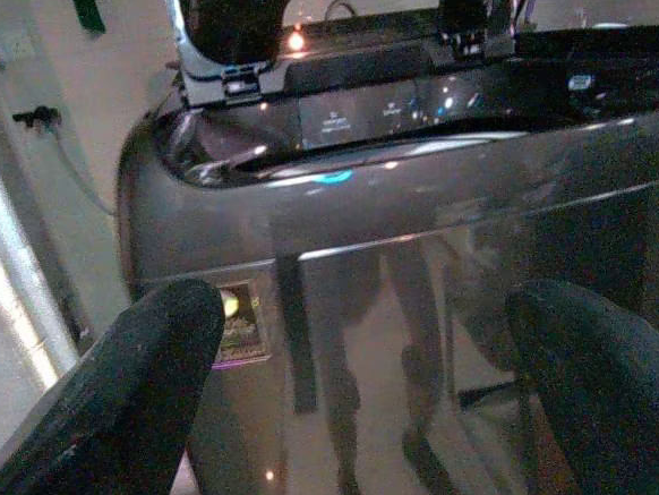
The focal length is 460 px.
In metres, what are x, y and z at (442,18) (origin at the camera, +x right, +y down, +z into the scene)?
(0.166, -0.336, 0.676)

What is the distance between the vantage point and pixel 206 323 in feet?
0.31

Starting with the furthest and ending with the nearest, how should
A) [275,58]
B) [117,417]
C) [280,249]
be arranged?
1. [275,58]
2. [280,249]
3. [117,417]

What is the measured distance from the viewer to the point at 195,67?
23.90 inches

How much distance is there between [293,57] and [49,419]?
65.7 centimetres

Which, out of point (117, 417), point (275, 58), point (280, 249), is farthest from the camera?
point (275, 58)

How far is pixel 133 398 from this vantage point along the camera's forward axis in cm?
6.4

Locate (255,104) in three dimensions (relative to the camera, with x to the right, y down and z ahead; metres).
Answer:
(-0.104, -0.200, 0.649)

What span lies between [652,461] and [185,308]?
0.252 feet

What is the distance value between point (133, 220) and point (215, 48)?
1.248ft

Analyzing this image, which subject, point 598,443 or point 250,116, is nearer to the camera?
point 598,443

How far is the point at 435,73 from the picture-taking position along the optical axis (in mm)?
700

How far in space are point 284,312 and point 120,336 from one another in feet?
0.85

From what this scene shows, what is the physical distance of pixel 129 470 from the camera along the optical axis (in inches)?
2.56

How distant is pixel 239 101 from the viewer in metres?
0.64

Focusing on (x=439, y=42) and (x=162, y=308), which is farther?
(x=439, y=42)

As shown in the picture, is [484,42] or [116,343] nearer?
[116,343]

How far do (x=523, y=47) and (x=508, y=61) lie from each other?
0.092ft

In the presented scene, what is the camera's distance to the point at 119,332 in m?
0.08

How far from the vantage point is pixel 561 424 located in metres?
0.09

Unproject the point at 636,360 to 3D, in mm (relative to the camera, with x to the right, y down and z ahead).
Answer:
(46, 17, 68)

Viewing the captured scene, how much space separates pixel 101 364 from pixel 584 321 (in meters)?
0.08

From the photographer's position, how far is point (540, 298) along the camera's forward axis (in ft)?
0.30
